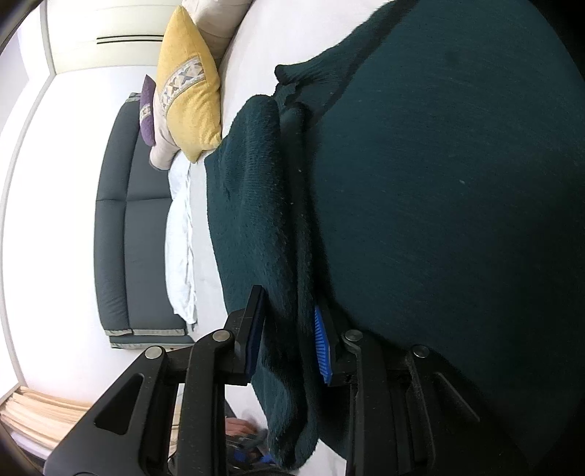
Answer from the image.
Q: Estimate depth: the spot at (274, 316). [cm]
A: Approx. 10.6 centimetres
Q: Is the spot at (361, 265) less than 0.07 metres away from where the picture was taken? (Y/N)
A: N
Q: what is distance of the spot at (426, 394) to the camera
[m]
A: Approx. 0.049 metres
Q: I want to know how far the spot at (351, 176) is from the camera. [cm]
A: Approx. 10.8 centimetres
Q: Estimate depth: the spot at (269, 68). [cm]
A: Approx. 22.4 centimetres
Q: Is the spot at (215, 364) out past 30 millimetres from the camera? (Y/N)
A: Y
